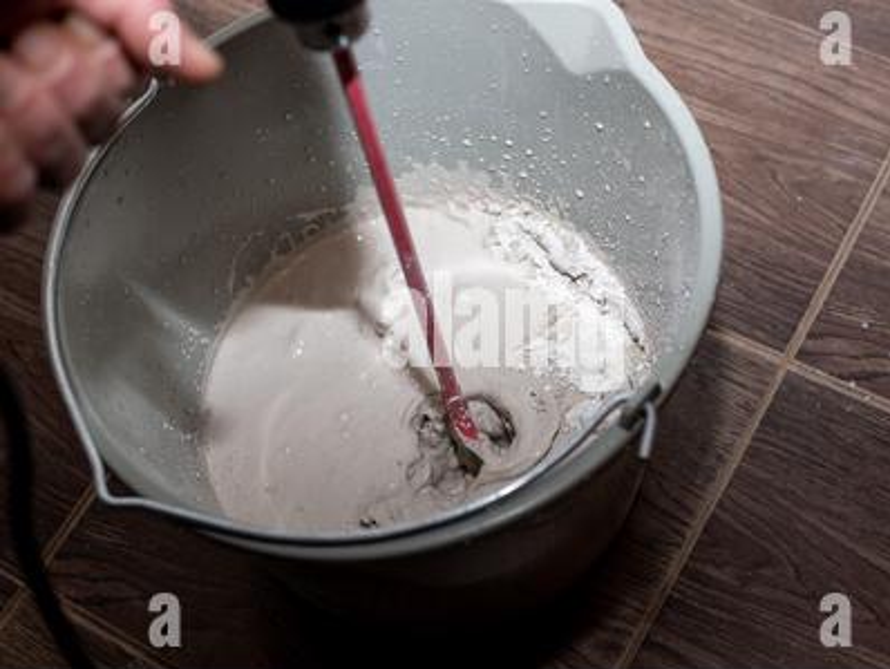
Tell me the distance between the camera and the metal bucket handle.
810 mm
If you stretched a string from the red mixing paddle shaft seen at (403, 245) straight to the metal bucket handle seen at (226, 529), how long would it be?
204 mm
